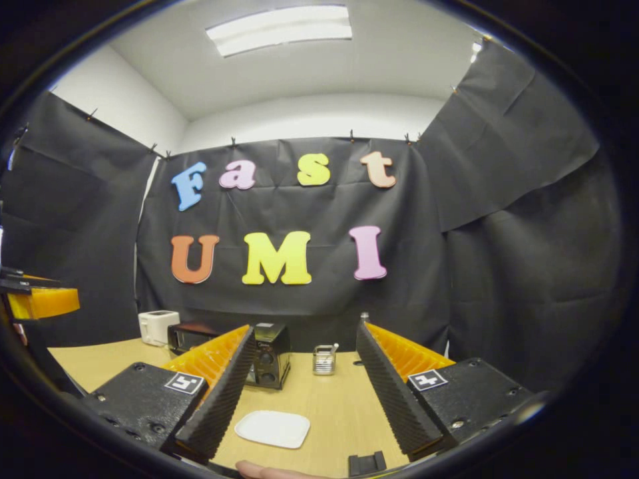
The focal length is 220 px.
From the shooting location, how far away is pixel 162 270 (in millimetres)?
1025

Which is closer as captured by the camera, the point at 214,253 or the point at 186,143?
the point at 214,253

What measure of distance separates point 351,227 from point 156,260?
1196mm

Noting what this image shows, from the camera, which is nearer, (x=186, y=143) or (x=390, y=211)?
(x=390, y=211)

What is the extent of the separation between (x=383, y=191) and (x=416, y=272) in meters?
0.566

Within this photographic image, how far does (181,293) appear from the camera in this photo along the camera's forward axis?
99.8 centimetres

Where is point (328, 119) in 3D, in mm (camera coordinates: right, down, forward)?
(121, -1439, 1931)

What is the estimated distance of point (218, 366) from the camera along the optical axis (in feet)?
0.296

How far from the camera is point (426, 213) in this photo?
1.121m

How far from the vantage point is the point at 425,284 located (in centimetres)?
96.8

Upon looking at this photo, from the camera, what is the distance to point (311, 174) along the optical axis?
1.272 m

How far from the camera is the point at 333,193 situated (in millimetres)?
1235

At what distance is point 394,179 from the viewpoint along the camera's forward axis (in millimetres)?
1246

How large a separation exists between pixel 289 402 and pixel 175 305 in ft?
3.113

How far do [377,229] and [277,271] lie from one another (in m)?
0.575

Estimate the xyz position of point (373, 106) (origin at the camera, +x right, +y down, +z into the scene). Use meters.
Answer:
(0.675, -1.770, 2.002)

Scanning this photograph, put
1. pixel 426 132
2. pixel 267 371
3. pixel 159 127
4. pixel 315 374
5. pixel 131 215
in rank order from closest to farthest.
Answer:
pixel 267 371 → pixel 315 374 → pixel 131 215 → pixel 426 132 → pixel 159 127

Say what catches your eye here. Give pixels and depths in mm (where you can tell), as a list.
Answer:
- empty white plate [273,428]
- oven [270,362]: 454 mm
- small wire basket [326,359]
